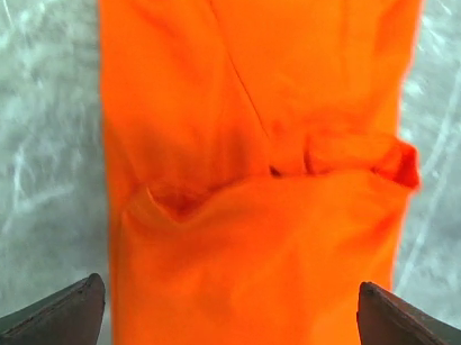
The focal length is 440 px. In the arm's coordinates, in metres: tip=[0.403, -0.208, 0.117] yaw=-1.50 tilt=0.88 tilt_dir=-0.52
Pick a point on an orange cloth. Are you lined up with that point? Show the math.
Orange cloth: at (262, 175)
Spot straight below the gripper: (141, 246)
Error right in the picture ≈ 0.067 m
Error up in the picture ≈ 0.034 m
Picture right, in the arm's axes = (cos(yaw), sin(yaw)) = (cos(-1.50), sin(-1.50)) = (0.071, -0.997)
Picture up, in the arm's axes = (-sin(yaw), cos(yaw)) = (0.997, 0.071)
Move = error right · picture right + error up · picture up = 0.067 · (0.071, -0.997) + 0.034 · (0.997, 0.071) = (0.039, -0.064) m
Goal = tip + move = (0.403, -0.208) + (0.039, -0.064) = (0.442, -0.272) m
Length of the move = √(0.039² + (-0.064)²) = 0.075 m
Lined up (within 0.02 m)? 0.075 ≥ 0.02, so no
